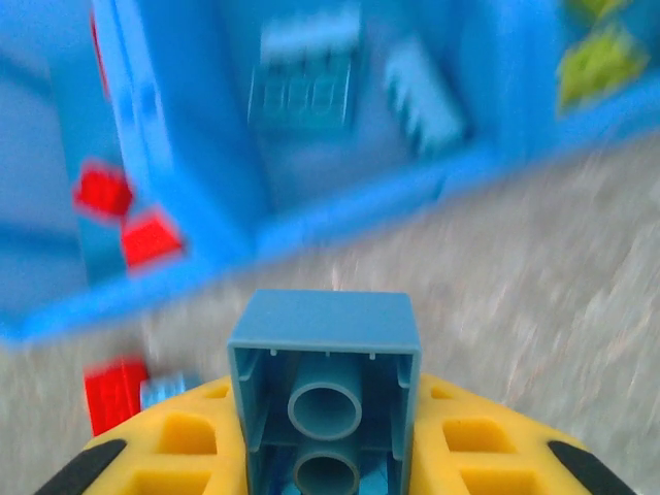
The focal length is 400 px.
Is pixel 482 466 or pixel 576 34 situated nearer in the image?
pixel 482 466

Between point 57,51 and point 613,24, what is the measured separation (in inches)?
15.32

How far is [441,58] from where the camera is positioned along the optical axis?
23.3 centimetres

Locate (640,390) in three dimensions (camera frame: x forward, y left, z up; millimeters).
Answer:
(211, -162, -77)

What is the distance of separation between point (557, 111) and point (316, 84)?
0.461ft

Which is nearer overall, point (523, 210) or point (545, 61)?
point (545, 61)

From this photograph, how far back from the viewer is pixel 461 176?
0.193 m

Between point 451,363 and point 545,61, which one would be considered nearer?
point 545,61

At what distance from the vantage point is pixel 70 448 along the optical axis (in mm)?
280

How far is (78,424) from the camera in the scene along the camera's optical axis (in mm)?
281

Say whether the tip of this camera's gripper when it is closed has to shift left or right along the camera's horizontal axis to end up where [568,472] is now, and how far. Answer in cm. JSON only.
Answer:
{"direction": "right", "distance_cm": 3.2}

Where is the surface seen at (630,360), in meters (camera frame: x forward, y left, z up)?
(0.214, -0.159, -0.062)

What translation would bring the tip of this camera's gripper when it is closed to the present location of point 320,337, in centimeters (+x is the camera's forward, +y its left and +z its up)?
(-2.6, 0.3, 2.0)

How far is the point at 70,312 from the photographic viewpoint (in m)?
0.229

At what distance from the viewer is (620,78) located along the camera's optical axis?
0.730 feet

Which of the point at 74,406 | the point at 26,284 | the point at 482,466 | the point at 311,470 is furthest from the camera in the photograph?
the point at 74,406

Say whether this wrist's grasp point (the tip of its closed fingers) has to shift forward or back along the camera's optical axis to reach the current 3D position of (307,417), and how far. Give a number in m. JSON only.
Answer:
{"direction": "back", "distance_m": 0.019}

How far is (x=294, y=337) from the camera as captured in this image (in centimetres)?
6.7

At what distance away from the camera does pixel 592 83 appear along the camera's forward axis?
224mm

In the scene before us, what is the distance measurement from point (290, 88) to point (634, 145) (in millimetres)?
205

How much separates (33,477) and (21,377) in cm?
7.0

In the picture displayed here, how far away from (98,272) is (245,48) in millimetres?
195

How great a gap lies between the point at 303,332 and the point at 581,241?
21.5 centimetres

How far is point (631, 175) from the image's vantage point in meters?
0.226

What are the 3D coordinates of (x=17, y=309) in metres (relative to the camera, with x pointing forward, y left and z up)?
(0.234, 0.186, -0.039)

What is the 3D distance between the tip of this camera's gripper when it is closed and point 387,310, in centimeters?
3.0

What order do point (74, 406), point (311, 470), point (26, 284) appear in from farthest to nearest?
point (74, 406) > point (26, 284) > point (311, 470)
